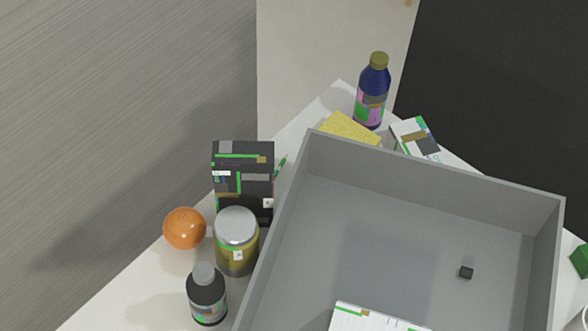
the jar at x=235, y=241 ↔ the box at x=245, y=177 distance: 4 in.
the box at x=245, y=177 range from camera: 39 in.
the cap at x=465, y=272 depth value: 42 in.
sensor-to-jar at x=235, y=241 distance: 38 in.
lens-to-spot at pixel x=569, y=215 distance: 61 in.
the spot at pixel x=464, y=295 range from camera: 42 in.
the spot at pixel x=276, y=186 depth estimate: 46 in.
